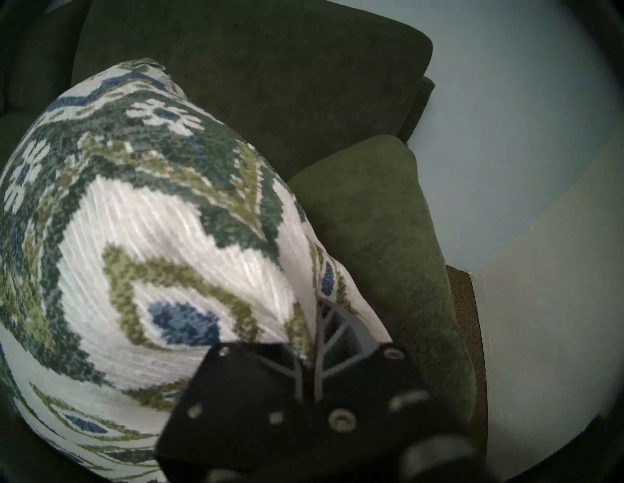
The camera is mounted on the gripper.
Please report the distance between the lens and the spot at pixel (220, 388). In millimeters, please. 62 mm
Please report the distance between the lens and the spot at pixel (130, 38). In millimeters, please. 453 mm
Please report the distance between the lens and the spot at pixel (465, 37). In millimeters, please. 597 mm
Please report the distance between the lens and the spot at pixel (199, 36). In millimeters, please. 449 mm
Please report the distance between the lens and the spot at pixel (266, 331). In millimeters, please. 83 mm
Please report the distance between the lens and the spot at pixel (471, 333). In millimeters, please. 1128 mm
